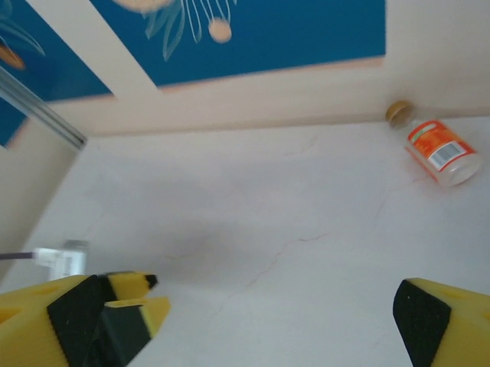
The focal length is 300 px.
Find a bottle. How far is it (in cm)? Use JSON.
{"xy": [442, 153], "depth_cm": 38.9}
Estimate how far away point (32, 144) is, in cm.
77.5
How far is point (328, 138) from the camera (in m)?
0.542
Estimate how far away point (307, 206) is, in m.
0.489
